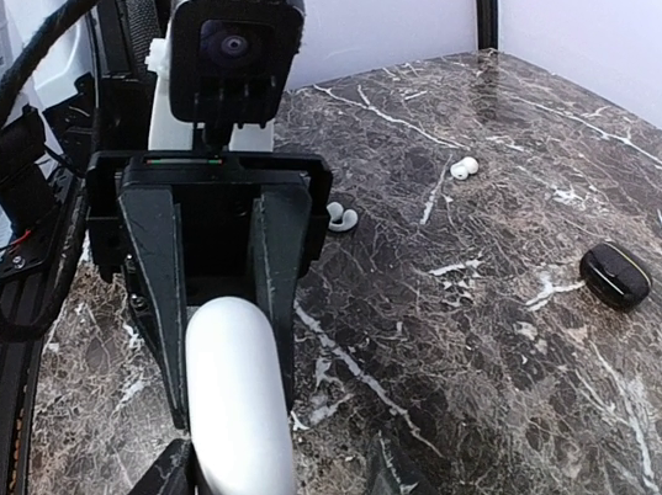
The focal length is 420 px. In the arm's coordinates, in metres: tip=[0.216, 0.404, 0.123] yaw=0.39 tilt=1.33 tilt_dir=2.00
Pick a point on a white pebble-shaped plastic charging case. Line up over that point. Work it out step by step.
White pebble-shaped plastic charging case: pixel (241, 437)
Spot straight below the gripper: (281, 459)
Error right in the picture ≈ -0.005 m
Error up in the picture ≈ 0.000 m
Picture right, in the arm's axes = (cos(yaw), sin(yaw)) = (cos(0.39), sin(0.39)) = (0.925, 0.380)
Picture up, in the arm's axes = (-sin(yaw), cos(yaw)) = (-0.380, 0.925)
Move = error right * picture right + error up * picture up = -0.005 * (0.925, 0.380) + 0.000 * (-0.380, 0.925) = (-0.005, -0.002) m
New position = tip + move = (0.216, 0.404) + (-0.005, -0.002) = (0.211, 0.402) m
Length of the move = sqrt((-0.005)^2 + (-0.002)^2) = 0.005 m
Lined up before the move (within 0.02 m)? 0.005 < 0.02, so yes
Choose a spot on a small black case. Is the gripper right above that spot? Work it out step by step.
Small black case: pixel (617, 277)
Spot straight below the gripper: (281, 459)
Error right in the picture ≈ 0.205 m
Error up in the picture ≈ 0.112 m
Picture right, in the arm's axes = (cos(yaw), sin(yaw)) = (cos(0.39), sin(0.39)) = (0.925, 0.380)
Picture up, in the arm's axes = (-sin(yaw), cos(yaw)) = (-0.380, 0.925)
Move = error right * picture right + error up * picture up = 0.205 * (0.925, 0.380) + 0.112 * (-0.380, 0.925) = (0.147, 0.181) m
New position = tip + move = (0.216, 0.404) + (0.147, 0.181) = (0.363, 0.585) m
Length of the move = sqrt(0.147^2 + 0.181^2) = 0.233 m
Lined up (within 0.02 m)? 0.233 >= 0.02, so no
